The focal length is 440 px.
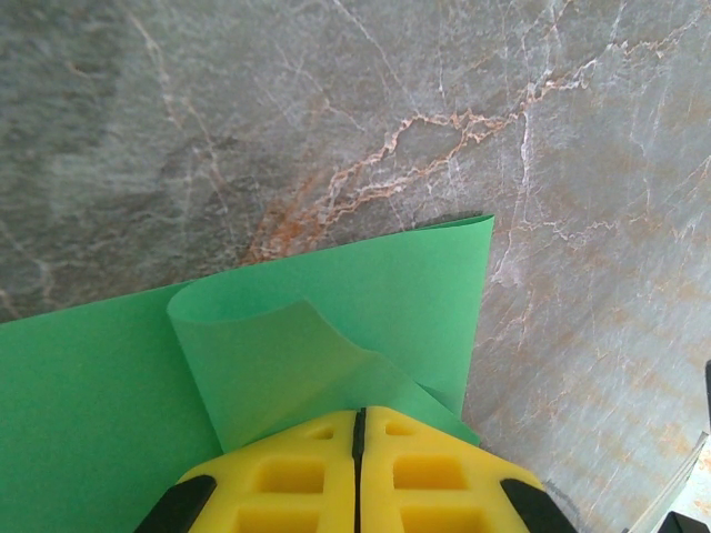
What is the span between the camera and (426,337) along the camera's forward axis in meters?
0.095

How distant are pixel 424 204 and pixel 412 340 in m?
0.029

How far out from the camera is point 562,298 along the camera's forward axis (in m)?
0.137

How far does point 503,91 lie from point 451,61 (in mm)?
17

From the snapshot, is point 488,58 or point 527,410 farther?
point 527,410

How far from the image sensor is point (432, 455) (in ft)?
0.231

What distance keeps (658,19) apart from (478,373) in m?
0.105

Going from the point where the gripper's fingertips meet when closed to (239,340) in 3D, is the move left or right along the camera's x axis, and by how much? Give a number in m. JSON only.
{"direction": "left", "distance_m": 0.018}

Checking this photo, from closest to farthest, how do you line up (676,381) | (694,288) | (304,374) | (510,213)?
(304,374) < (510,213) < (694,288) < (676,381)

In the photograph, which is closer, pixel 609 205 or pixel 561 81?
pixel 561 81

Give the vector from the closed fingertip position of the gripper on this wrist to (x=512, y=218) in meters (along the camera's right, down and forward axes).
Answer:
(0.038, -0.046, 0.010)

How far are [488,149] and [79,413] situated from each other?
0.084 m

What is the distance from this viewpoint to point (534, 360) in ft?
0.461

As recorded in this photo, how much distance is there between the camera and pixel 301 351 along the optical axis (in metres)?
0.075

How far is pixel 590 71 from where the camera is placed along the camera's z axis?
0.336 feet

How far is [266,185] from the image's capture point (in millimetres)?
62

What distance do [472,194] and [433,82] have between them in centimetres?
2.6

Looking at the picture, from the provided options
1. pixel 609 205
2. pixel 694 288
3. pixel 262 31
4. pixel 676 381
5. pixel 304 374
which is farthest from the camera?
pixel 676 381

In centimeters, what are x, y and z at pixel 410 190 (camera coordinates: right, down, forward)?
(1.1, -1.4, 8.0)

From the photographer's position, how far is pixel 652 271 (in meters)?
0.185

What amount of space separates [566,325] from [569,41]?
9.0cm

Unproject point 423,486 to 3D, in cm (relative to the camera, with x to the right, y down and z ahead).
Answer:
(1.2, 3.7, 7.2)

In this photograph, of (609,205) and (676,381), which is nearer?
(609,205)

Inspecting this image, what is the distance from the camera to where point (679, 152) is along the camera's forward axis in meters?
0.156

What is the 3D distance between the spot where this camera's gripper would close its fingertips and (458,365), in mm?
31

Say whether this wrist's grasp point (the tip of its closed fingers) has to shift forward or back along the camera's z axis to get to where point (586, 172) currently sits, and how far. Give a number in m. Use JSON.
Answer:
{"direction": "forward", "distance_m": 0.025}

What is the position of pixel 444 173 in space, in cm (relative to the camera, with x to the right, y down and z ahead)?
(1.8, -1.8, 8.4)
